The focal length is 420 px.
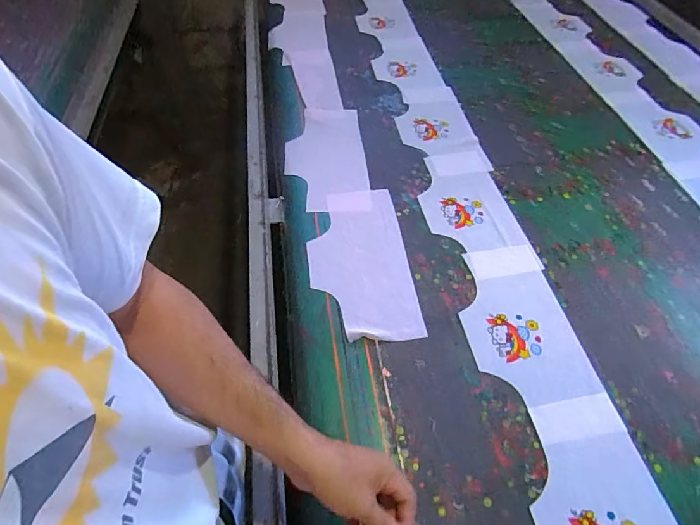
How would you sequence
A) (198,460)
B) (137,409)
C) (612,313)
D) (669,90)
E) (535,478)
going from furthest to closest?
1. (669,90)
2. (612,313)
3. (535,478)
4. (198,460)
5. (137,409)

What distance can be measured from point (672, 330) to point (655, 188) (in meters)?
0.34

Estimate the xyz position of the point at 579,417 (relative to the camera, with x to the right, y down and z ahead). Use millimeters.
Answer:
(309, 208, 556)

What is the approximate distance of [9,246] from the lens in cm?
21.1

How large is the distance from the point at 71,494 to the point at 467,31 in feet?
4.81

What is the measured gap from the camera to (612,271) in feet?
2.34

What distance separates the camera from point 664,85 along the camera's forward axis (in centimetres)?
104.2

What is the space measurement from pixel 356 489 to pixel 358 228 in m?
0.46

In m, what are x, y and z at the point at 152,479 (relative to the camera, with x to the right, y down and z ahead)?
(-0.151, 0.166, 0.328)

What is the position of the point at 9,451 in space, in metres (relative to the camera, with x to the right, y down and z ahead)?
(-0.159, 0.088, 0.203)

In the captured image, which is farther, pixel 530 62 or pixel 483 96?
pixel 530 62

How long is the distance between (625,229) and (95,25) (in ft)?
5.62

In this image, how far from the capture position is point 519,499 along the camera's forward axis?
49.8cm

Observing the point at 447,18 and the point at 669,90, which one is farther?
the point at 447,18

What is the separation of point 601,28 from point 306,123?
0.95m

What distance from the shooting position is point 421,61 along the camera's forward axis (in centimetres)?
112.9

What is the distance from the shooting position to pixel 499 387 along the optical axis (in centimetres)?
58.5

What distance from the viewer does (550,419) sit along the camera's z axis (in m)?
0.56

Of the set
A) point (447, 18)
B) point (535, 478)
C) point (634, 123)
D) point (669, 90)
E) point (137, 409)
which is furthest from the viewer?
point (447, 18)

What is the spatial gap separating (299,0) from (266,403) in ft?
4.37

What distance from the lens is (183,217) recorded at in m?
2.05

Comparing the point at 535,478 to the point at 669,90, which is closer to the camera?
the point at 535,478

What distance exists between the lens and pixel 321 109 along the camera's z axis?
98.6 cm
